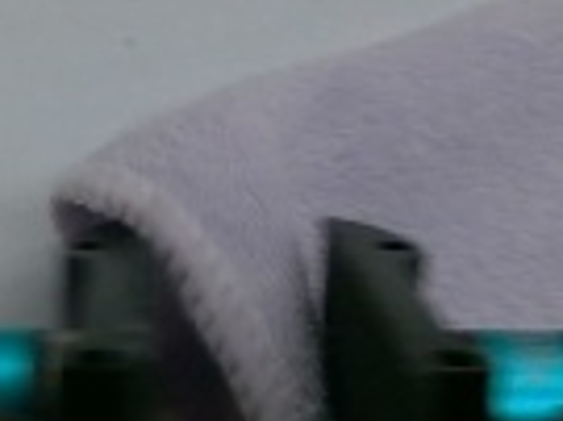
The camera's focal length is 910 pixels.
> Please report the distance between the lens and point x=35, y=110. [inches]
Close to 4.9 inches.
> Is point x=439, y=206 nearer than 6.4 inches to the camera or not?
Yep.
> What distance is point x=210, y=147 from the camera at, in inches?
It's roughly 4.2 inches from the lens.
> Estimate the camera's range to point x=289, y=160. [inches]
Roughly 4.4 inches from the viewpoint.
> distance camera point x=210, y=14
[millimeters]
The camera is 142 millimeters from point x=210, y=14.
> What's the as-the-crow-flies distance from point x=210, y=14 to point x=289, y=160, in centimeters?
About 4.1 centimeters apart.
